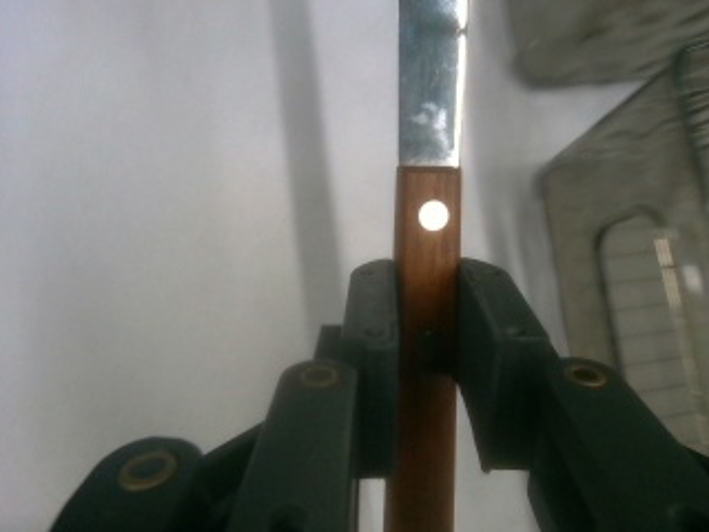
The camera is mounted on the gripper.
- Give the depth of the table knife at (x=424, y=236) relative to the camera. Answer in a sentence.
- In this image, the depth of the table knife at (x=424, y=236) is roughly 8.5 cm.
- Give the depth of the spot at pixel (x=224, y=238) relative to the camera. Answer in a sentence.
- In this image, the depth of the spot at pixel (x=224, y=238) is roughly 17.0 cm.
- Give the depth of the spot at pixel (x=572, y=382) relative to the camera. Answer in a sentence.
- In this image, the depth of the spot at pixel (x=572, y=382) is roughly 6.4 cm.
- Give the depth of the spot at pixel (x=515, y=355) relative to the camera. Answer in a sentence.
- In this image, the depth of the spot at pixel (x=515, y=355) is roughly 6.8 cm.
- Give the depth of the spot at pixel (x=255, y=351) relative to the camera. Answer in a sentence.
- In this image, the depth of the spot at pixel (x=255, y=351) is roughly 16.6 cm.
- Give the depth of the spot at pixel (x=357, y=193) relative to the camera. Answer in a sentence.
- In this image, the depth of the spot at pixel (x=357, y=193) is roughly 17.6 cm.
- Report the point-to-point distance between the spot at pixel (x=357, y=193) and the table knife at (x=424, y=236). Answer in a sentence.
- The spot at pixel (x=357, y=193) and the table knife at (x=424, y=236) sit about 9.4 cm from each other.
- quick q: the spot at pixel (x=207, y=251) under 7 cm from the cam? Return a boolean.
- false
